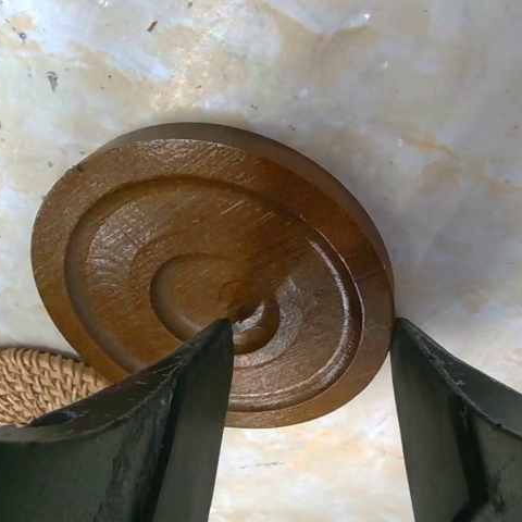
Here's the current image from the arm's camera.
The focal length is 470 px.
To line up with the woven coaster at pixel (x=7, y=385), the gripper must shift left.
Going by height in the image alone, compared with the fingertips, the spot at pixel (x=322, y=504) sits lower.
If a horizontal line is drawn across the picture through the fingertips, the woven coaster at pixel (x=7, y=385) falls below it.
